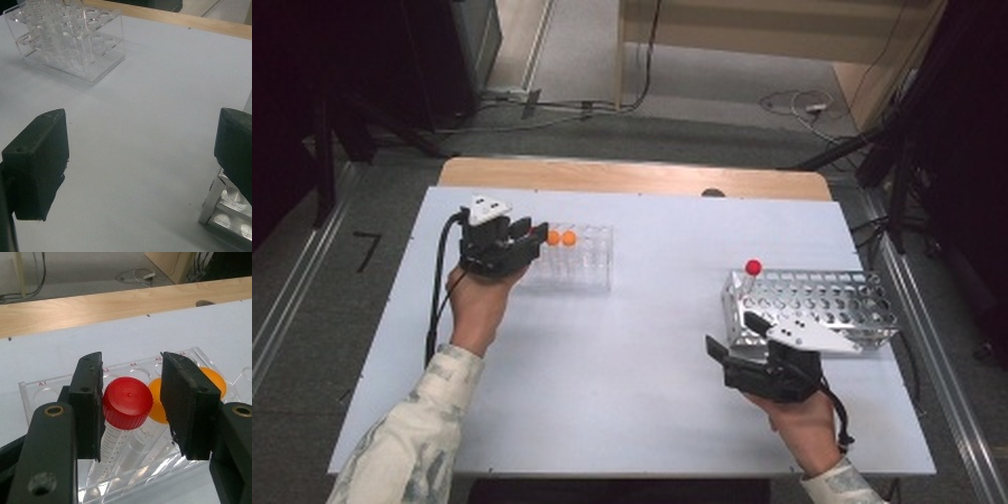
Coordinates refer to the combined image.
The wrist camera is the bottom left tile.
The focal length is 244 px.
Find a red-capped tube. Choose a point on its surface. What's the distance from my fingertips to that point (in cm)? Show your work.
Where the fingertips would meet: at (129, 374), depth: about 11.2 cm
Red-capped tube: at (128, 400), depth: about 9.0 cm
Forward = object depth - fingertip depth = 9.0 - 11.2 = -2.2 cm
Right of the fingertips: about -0.2 cm
Down from the fingertips: about 0.9 cm
Straight-line distance = sqrt(forward^2 + right^2 + down^2) = sqrt((-2.2)^2 + (-0.2)^2 + 0.9^2) = 2.4 cm
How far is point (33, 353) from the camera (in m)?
0.288
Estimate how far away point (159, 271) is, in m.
2.040
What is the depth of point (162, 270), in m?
2.020
